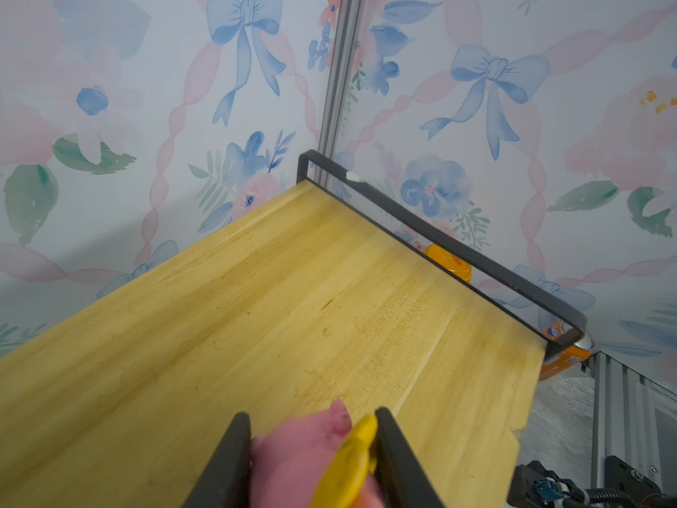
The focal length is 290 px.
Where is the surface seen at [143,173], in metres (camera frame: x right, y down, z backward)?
(-0.276, -0.106, -0.383)

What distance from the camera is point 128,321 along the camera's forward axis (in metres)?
0.136

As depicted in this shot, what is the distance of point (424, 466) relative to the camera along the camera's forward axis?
0.420 ft

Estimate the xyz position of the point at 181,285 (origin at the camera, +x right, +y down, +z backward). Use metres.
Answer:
(-0.090, 0.017, -0.155)

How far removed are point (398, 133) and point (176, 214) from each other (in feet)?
1.590

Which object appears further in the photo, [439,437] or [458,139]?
[458,139]

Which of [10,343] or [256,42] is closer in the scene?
[10,343]

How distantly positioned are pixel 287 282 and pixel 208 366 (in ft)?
0.203

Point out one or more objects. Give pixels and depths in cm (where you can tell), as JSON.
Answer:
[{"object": "yellow ring", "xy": [343, 475]}, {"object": "top board", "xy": [260, 310], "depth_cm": 15.7}]

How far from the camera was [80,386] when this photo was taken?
0.113 meters

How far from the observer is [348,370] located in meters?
0.147

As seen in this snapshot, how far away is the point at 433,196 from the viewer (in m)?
0.690

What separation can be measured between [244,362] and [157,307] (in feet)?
0.184

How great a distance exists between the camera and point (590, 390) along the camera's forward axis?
0.599 m

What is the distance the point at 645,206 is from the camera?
50.4cm

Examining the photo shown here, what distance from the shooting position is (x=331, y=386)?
5.49 inches

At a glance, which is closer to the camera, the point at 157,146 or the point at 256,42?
the point at 157,146

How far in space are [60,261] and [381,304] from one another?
16.42 inches
